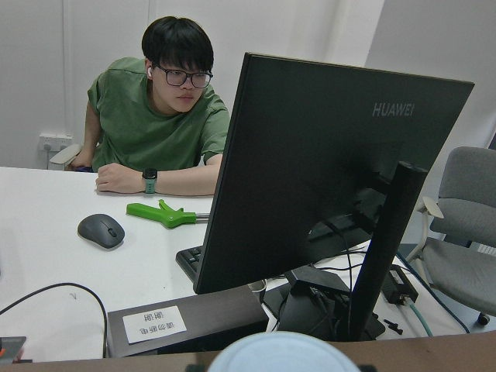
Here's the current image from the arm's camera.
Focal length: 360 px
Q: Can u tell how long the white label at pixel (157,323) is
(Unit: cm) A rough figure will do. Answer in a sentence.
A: Lengthwise, the white label at pixel (157,323) comes in at around 8 cm.
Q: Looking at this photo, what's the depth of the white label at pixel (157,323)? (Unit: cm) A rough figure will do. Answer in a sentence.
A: The white label at pixel (157,323) lies at roughly 51 cm from the camera.
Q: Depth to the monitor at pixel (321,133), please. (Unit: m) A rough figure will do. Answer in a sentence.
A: The monitor at pixel (321,133) has a depth from the camera of 0.44 m.
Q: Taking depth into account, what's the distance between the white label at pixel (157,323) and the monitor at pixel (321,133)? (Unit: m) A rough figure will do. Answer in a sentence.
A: The distance of the white label at pixel (157,323) from the monitor at pixel (321,133) is about 0.35 m.
